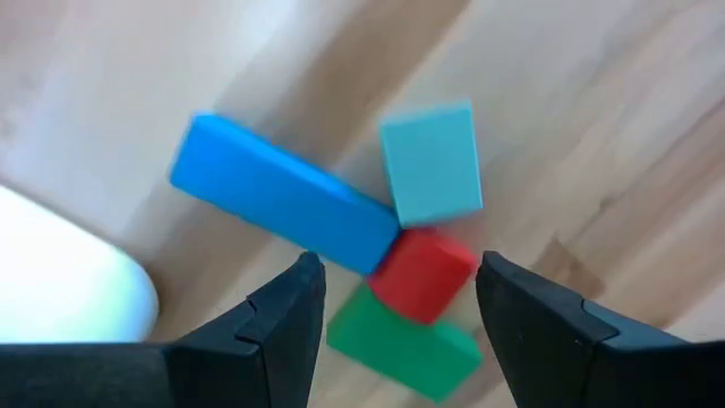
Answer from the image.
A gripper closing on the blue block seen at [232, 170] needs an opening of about 2.6 centimetres.
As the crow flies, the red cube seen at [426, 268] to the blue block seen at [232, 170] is 7.4 centimetres.
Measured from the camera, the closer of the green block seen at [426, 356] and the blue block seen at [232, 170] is the blue block.
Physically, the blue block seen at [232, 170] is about 7.4 centimetres in length.
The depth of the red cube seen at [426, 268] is 13.2 centimetres.
